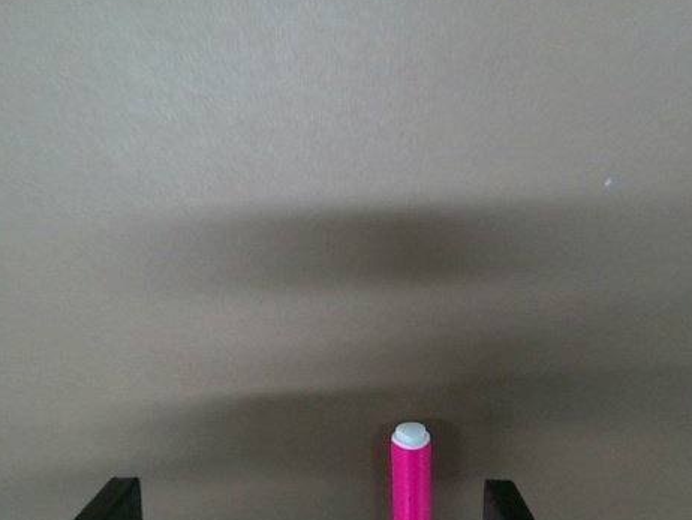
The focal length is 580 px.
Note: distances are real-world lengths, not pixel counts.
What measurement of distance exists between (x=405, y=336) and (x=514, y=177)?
0.07 metres

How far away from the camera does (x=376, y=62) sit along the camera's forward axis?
0.690 ft

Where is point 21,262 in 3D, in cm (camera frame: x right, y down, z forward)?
(-12.4, 0.1, 22.2)

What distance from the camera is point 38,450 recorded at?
23.7 cm

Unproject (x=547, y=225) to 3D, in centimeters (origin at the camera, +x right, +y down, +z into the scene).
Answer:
(7.8, -1.3, 22.3)

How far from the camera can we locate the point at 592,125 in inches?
8.52

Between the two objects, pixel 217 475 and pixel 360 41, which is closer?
pixel 360 41

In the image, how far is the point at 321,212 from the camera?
0.22 metres

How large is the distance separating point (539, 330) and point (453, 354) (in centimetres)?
3.6

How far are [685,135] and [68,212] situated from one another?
234mm

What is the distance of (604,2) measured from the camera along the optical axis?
0.683 feet

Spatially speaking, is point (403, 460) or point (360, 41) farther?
point (403, 460)

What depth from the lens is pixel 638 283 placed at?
229mm

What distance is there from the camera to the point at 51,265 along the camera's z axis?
0.728 feet

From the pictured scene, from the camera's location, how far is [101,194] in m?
0.22

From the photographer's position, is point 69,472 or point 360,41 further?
point 69,472

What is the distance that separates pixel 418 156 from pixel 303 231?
5.2 cm

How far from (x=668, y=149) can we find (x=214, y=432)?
21.0cm

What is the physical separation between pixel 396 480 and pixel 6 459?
0.16m

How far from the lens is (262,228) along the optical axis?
0.22 meters

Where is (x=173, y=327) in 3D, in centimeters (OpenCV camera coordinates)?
(-6.8, 2.7, 22.8)
